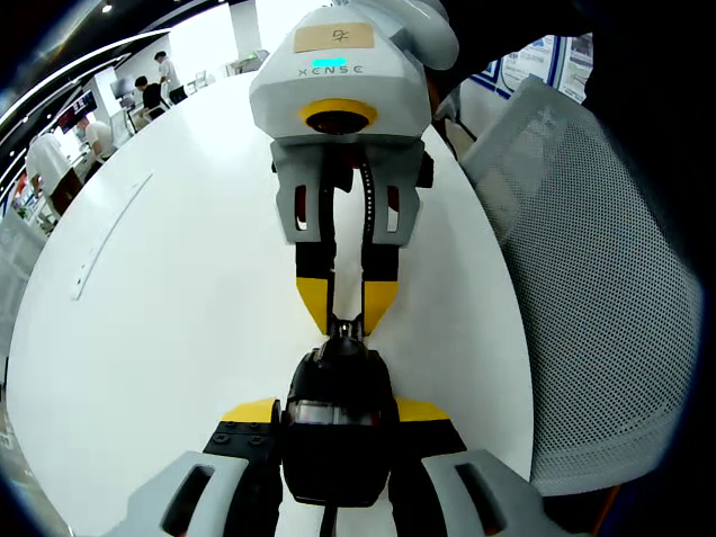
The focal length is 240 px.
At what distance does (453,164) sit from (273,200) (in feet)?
0.812

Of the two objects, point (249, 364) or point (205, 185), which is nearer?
point (249, 364)

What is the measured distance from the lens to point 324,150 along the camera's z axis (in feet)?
0.409

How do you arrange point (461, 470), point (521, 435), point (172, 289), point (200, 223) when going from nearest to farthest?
point (461, 470) < point (521, 435) < point (172, 289) < point (200, 223)

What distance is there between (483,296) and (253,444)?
20.0cm

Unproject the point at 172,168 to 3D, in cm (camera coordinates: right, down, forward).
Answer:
(-36.9, -21.1, 34.3)

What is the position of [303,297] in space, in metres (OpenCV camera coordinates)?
(-0.037, 0.020, 0.157)

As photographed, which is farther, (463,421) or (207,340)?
(207,340)

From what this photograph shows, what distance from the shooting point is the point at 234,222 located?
0.785 feet

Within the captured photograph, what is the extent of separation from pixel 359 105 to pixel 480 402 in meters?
0.194

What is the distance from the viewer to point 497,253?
0.707 ft

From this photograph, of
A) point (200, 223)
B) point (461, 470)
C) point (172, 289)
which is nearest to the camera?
point (461, 470)

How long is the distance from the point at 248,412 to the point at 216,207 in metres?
0.262

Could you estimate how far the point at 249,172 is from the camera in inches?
11.55

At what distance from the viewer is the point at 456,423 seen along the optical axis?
0.441 ft

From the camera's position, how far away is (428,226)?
0.232m

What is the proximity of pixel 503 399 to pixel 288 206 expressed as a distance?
210mm

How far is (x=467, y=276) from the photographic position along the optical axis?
0.659ft

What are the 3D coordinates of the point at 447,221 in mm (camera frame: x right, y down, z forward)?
(95, -51, 237)

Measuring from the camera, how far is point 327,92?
6.0 centimetres

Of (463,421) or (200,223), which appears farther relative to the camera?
(200,223)

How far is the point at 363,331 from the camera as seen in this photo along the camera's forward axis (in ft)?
0.543

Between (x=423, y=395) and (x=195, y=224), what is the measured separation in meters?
0.303
